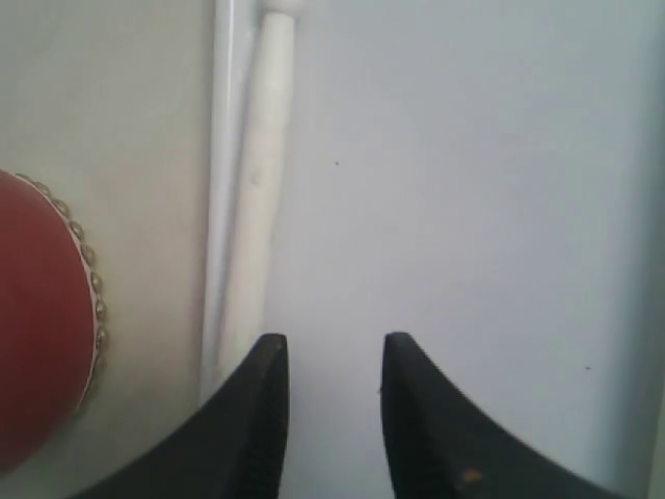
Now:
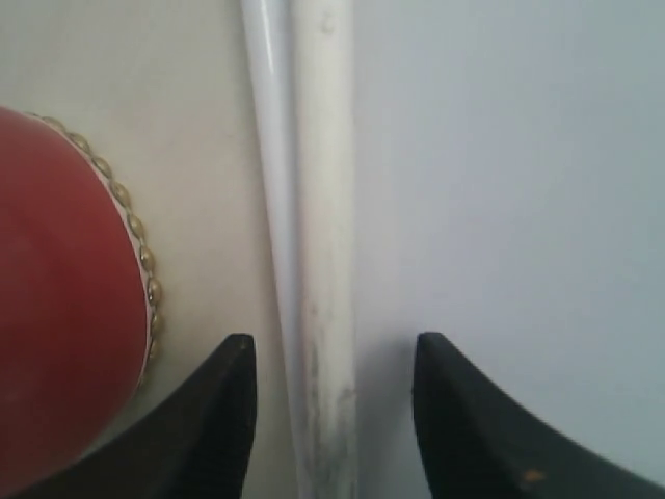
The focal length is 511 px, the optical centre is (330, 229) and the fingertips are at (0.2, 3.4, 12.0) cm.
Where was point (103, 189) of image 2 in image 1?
[75, 250]
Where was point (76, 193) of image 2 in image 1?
[55, 253]
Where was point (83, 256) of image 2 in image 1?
[53, 305]
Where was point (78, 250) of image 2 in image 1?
[50, 300]
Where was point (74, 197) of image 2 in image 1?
[53, 256]
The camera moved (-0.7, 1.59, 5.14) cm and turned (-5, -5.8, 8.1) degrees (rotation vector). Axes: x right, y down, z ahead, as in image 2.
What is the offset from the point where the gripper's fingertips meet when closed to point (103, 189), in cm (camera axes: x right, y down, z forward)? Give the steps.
Match in image 1: (75, 250)
Lens distortion: small
Corrected for the turn = (75, 250) rotated by (5, 5.8, -8.1) degrees = (139, 236)
Shift in y = 236 - 189 = 47 px
Pixels from centre = 236 - 229 = 7 px
Depth = (focal length × move down - pixels from centre × move ahead) / shift = (511 × 1.59 - 7 × 5.14) / 47 = (812.49 - 35.98) / 47 = 776.51 / 47 = 16.5 cm
Right of the camera = (x - centre x) × depth / focal length = (103 - 330) × 16.5 / 511 = -7.3 cm
Down from the camera = (y - centre y) × depth / focal length = (189 - 229) × 16.5 / 511 = -1.3 cm
From the fingertips = (right, down, depth) - fingertips = (-7.3, -1.3, 16.5) - (0.2, 3.4, 12.0) = (-7.5, -4.7, 4.5) cm
Between the fingers? no
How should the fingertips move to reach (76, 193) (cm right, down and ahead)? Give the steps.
Match in image 1: (55, 253)
Lens distortion: small
Corrected for the turn = (55, 253) rotated by (5, 5.8, -8.1) degrees = (122, 241)
Shift in y = 241 - 193 = 48 px
Pixels from centre = 241 - 229 = 12 px
Depth = (focal length × move down - pixels from centre × move ahead) / shift = (511 × 1.59 - 12 × 5.14) / 48 = (812.49 - 61.68) / 48 = 750.81 / 48 = 15.6 cm
Right of the camera = (x - centre x) × depth / focal length = (76 - 330) × 15.6 / 511 = -7.8 cm
Down from the camera = (y - centre y) × depth / focal length = (193 - 229) × 15.6 / 511 = -1.1 cm
From the fingertips = (right, down, depth) - fingertips = (-7.8, -1.1, 15.6) - (0.2, 3.4, 12.0) = (-8.0, -4.5, 3.6) cm
Between the fingers? no
